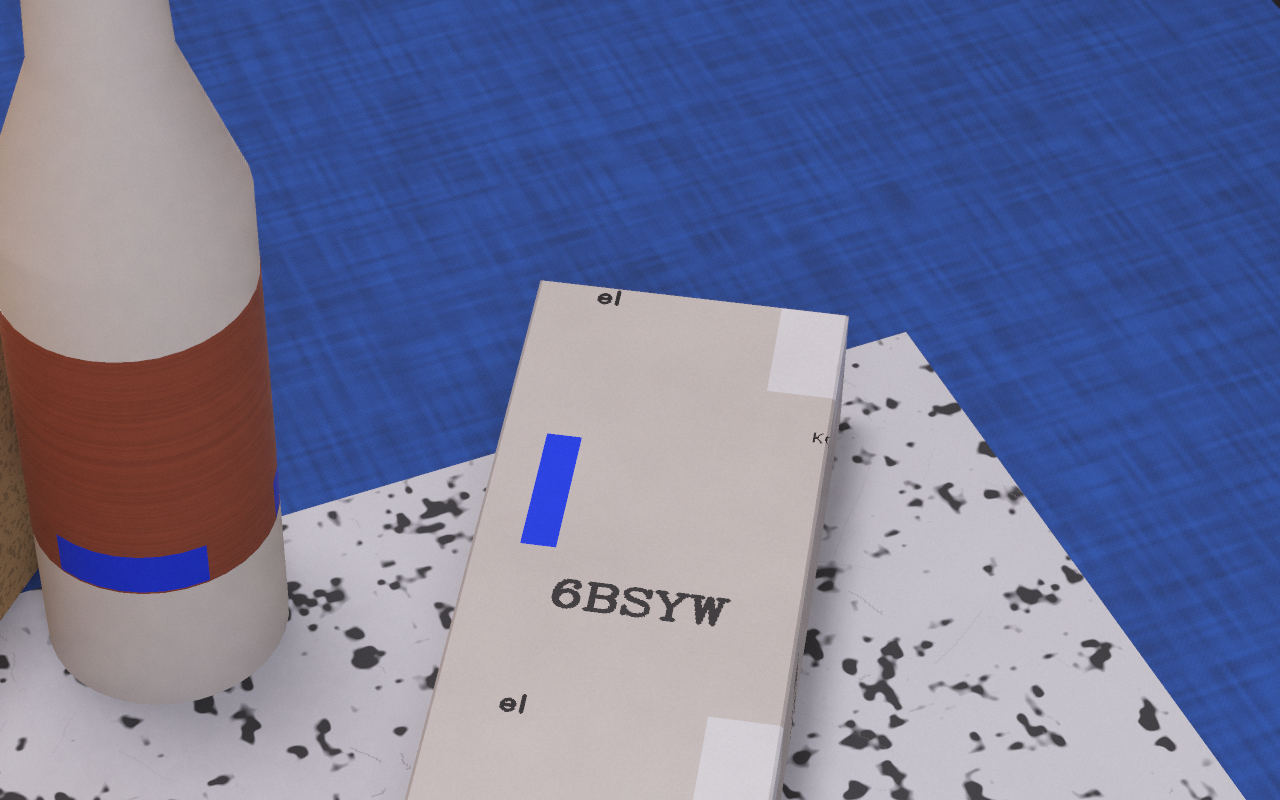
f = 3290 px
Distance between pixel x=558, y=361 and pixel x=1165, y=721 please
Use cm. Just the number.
17.7
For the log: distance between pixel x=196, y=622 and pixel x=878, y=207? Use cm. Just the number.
25.8
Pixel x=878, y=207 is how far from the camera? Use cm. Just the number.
94.2
